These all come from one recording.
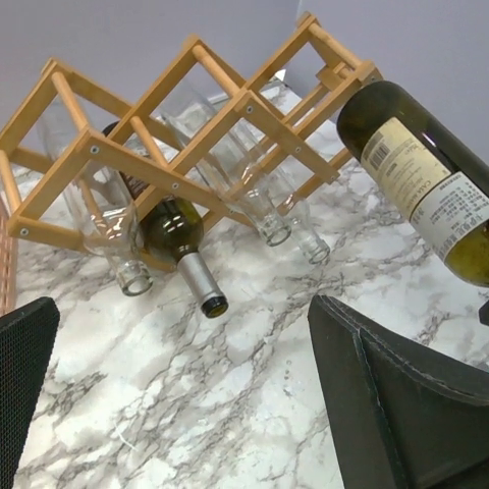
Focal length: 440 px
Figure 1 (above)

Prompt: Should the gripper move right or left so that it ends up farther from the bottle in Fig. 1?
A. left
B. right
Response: A

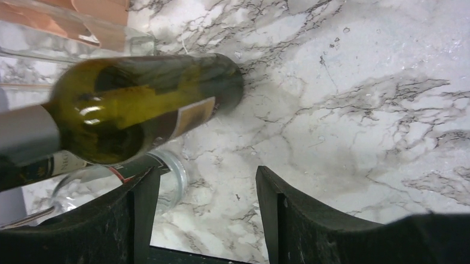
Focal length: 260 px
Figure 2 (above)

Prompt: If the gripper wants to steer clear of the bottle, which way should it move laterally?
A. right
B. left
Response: A

